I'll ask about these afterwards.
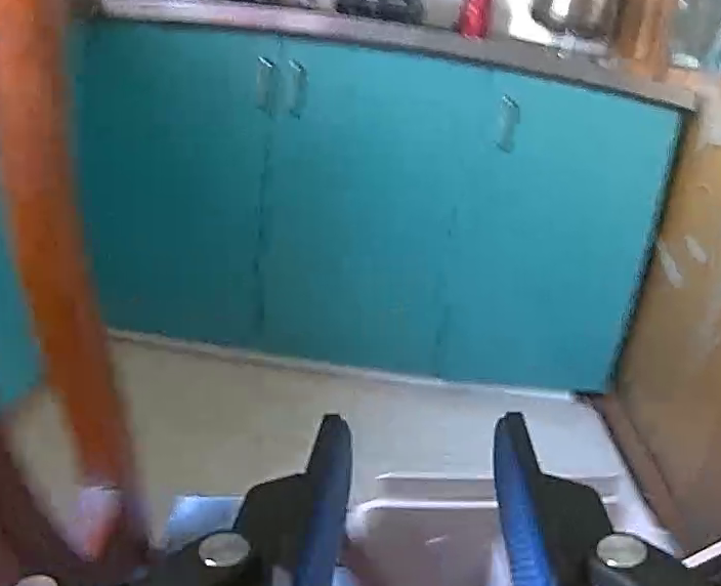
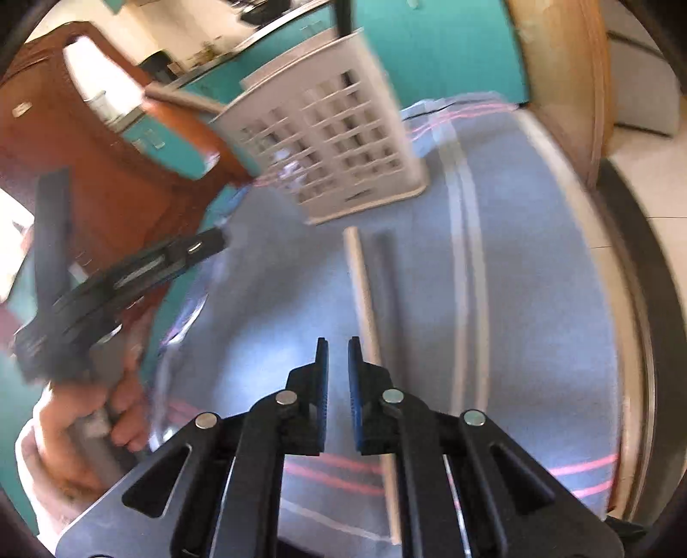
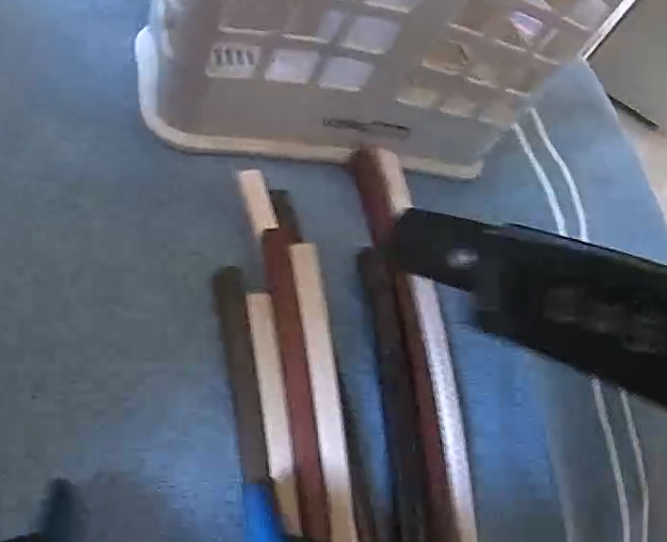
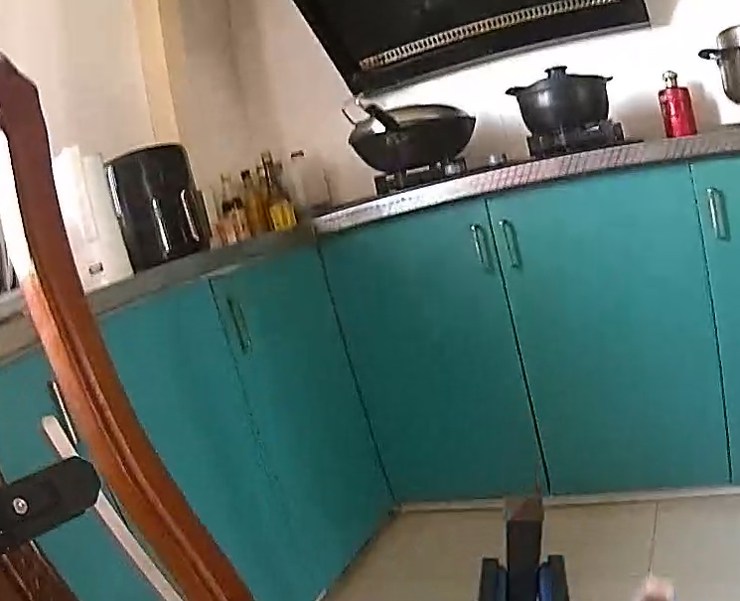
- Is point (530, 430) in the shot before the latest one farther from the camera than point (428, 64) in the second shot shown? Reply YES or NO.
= NO.
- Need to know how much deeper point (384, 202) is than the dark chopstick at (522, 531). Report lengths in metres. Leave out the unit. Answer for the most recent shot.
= 1.20
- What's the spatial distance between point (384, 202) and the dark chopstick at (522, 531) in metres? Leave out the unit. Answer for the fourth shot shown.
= 1.23
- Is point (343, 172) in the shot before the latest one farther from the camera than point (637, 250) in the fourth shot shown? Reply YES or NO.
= NO.
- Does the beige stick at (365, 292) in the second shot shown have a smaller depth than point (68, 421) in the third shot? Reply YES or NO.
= NO.
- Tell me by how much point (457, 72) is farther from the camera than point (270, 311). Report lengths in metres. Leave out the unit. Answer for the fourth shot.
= 0.41
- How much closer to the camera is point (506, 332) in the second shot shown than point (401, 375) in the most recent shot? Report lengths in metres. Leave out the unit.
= 1.27
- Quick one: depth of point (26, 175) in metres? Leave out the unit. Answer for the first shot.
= 0.26
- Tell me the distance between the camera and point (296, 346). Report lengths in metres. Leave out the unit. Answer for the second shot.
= 0.22
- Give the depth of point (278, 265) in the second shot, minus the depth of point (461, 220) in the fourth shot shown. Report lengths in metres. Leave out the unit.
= -0.96
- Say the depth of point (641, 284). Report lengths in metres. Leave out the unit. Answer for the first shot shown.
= 1.33
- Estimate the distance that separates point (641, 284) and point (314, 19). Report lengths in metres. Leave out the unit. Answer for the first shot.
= 0.91
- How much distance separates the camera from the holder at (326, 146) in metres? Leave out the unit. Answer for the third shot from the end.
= 0.21
